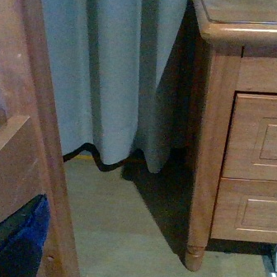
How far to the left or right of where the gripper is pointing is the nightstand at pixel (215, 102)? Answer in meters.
Right by 0.081 m

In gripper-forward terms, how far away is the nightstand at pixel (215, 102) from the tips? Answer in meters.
About 0.331 m

